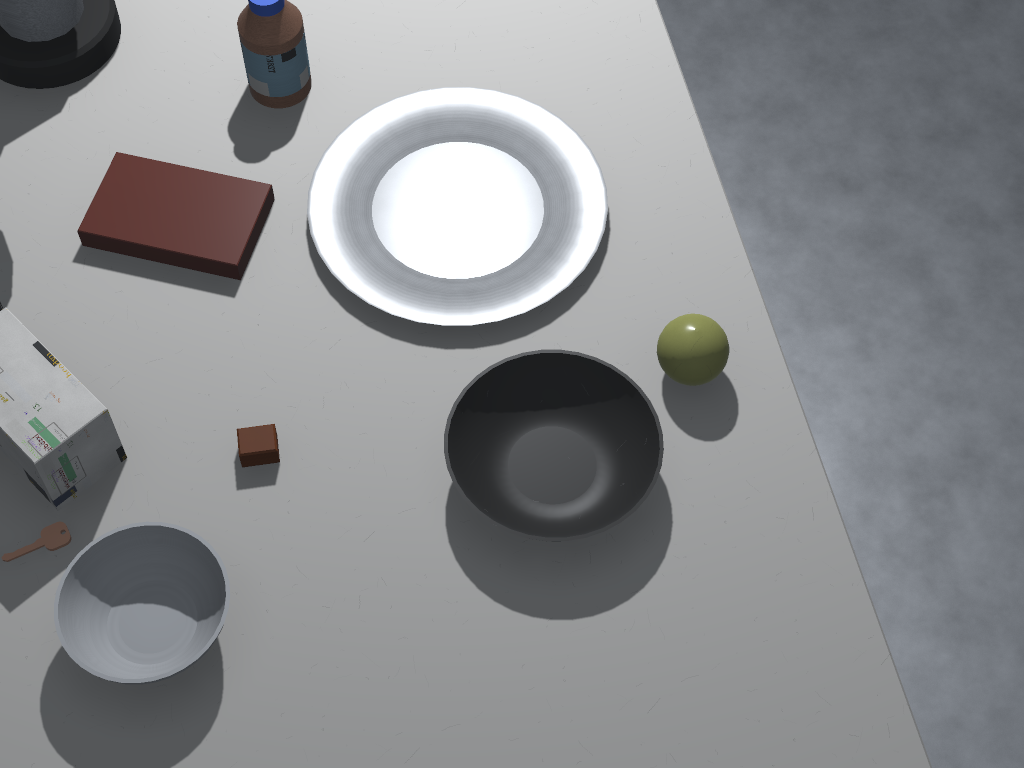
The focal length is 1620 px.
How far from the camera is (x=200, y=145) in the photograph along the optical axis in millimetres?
1411

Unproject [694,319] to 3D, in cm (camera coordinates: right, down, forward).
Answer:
(14.2, -5.0, 125.4)

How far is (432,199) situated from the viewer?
137.7 cm

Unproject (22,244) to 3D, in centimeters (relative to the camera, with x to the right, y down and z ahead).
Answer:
(-41.0, -11.7, 135.4)

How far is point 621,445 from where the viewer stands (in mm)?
1246

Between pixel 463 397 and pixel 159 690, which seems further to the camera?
pixel 463 397

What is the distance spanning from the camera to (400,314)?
130.2cm

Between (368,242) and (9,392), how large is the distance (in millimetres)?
321

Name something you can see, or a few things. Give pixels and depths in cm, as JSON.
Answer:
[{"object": "box", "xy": [177, 215], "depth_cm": 134.4}, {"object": "bowl", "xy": [553, 445], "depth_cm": 125.3}]

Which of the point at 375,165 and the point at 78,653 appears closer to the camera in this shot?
the point at 78,653

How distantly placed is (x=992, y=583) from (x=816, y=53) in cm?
83.6

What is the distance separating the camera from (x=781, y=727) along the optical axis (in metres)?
1.14

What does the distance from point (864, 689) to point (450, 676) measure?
0.30 m

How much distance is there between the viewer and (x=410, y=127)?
4.627 feet

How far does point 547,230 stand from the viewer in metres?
1.36

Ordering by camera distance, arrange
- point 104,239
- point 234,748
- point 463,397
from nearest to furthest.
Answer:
point 234,748 < point 463,397 < point 104,239

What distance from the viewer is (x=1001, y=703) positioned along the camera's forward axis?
1.81 m

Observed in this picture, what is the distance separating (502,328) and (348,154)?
0.711 feet
